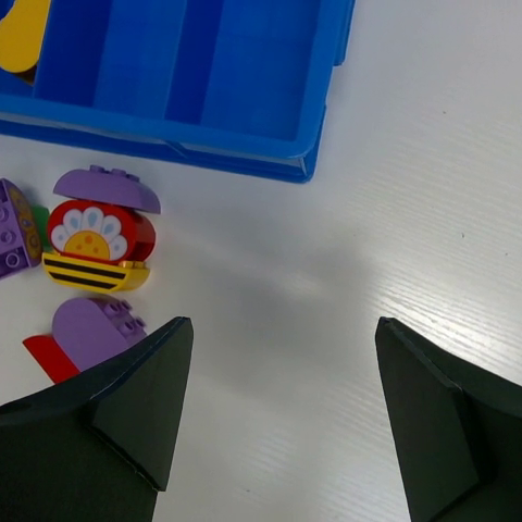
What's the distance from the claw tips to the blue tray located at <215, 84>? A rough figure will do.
It measures 0.22 m.
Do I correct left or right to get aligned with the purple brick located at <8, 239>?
Left, that's it.
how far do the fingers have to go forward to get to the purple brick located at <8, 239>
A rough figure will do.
0.12 m in the pointing direction.
